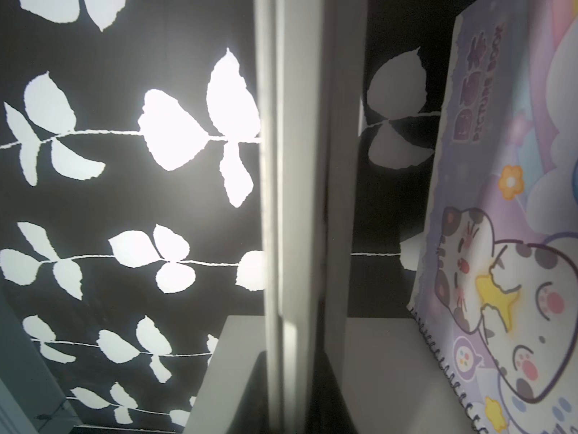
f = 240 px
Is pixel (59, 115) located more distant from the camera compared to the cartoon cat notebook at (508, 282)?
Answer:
Yes.
